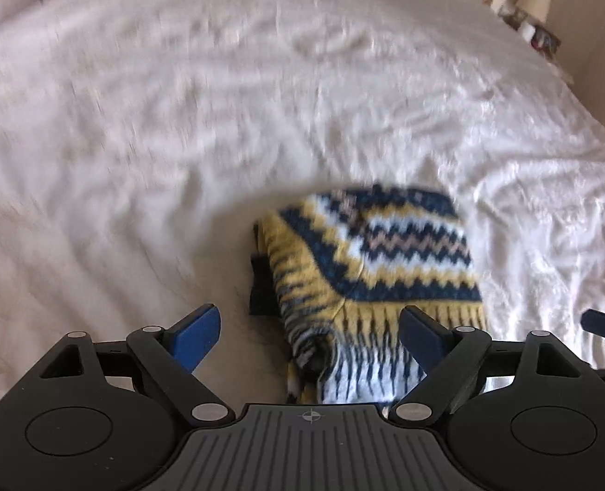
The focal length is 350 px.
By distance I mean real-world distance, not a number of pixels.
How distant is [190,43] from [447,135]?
426 millimetres

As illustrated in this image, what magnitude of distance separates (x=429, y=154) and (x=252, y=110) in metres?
0.241

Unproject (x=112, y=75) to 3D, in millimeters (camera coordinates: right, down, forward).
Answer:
(-258, -226, 373)

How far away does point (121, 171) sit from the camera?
0.301 meters

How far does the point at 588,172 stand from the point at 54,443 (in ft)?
2.638

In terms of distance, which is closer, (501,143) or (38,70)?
(38,70)

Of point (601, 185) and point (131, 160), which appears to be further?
point (601, 185)

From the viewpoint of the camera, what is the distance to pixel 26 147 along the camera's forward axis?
0.281 m

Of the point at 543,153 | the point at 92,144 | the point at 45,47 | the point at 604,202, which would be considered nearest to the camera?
the point at 92,144

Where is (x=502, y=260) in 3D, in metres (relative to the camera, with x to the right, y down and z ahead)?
(0.240, 0.019, 0.366)

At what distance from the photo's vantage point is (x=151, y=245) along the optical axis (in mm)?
273

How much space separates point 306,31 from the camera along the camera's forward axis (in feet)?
1.850

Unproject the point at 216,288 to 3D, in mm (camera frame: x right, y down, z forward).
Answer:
(-69, 35, 268)

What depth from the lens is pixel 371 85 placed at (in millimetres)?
500

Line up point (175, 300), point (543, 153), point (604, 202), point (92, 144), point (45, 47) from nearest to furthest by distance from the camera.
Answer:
point (175, 300) → point (92, 144) → point (45, 47) → point (604, 202) → point (543, 153)

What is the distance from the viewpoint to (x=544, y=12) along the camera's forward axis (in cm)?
121.6

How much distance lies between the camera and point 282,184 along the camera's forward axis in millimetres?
344

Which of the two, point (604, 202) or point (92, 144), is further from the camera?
point (604, 202)

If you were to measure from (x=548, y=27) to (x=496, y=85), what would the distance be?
1455 millimetres

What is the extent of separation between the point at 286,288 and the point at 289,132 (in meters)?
0.212

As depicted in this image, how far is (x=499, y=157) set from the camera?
0.493 meters

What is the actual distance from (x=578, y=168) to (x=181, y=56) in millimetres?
753

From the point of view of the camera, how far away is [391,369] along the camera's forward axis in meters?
0.228
